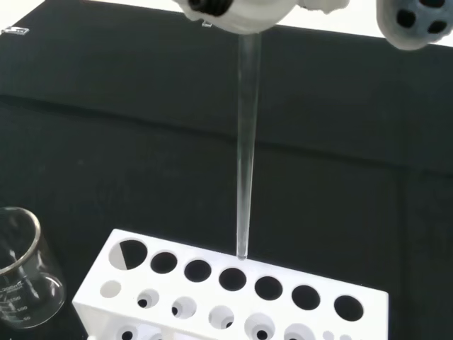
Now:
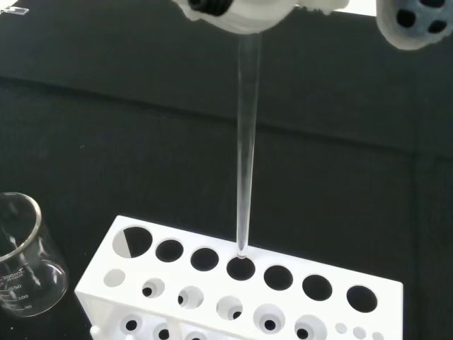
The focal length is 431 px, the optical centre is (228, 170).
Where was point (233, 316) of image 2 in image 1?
[226, 326]
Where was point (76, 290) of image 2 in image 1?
[73, 301]
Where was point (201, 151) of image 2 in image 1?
[196, 165]
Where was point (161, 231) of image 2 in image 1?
[155, 244]
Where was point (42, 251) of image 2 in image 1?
[41, 264]
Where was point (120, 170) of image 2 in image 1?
[117, 184]
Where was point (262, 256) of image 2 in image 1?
[253, 267]
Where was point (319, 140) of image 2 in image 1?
[310, 155]
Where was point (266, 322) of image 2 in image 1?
[258, 332]
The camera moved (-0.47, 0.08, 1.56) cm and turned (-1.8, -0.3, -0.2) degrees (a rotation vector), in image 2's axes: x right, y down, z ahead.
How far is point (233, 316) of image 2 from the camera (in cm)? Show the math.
In image 1: (226, 326)
Lens distortion: small
Corrected for the turn = (226, 326) rotated by (1.8, 0.3, 0.2) degrees = (228, 311)
Parallax in x = 228 - 233 = -5 px, too small to triangulate
Estimated depth ~ 39.7 cm
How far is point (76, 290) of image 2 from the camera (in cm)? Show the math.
In image 1: (73, 301)
Lens distortion: small
Corrected for the turn = (73, 301) rotated by (1.8, 0.3, 0.2) degrees = (76, 286)
Parallax in y = 286 - 290 = -4 px, too small to triangulate
Estimated depth ~ 31.7 cm
